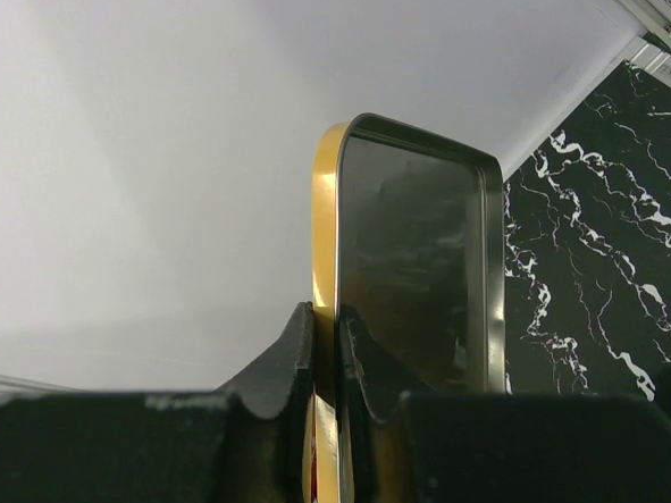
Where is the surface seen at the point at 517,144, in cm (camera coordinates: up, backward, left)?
(16.1, -67.0, -27.4)

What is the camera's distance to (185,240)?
0.75m

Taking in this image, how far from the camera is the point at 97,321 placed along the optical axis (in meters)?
0.87

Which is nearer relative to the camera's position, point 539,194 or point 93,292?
point 539,194

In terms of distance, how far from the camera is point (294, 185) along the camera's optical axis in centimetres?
69.5

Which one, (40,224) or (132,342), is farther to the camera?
(132,342)

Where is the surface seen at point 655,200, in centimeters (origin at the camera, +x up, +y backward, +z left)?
(5.4, -47.0, -34.1)

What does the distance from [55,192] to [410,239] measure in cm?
67.4

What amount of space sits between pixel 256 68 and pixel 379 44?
0.526 feet

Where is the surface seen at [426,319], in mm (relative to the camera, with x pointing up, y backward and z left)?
(-27, -179, -36)

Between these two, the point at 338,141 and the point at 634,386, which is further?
the point at 634,386

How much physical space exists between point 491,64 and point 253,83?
1.037 ft

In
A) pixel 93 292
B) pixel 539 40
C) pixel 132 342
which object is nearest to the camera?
pixel 539 40

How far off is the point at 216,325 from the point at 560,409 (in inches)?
36.43

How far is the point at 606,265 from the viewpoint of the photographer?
49.5 cm

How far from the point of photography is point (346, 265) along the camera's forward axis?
155mm

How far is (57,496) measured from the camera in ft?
0.10

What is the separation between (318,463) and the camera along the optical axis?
0.420 feet

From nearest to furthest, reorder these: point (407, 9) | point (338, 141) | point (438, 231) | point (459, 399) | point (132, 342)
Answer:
1. point (459, 399)
2. point (338, 141)
3. point (438, 231)
4. point (407, 9)
5. point (132, 342)

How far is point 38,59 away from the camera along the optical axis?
53.7cm

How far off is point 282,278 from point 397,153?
67.9 centimetres

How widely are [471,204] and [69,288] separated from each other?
823mm

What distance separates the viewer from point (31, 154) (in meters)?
0.62
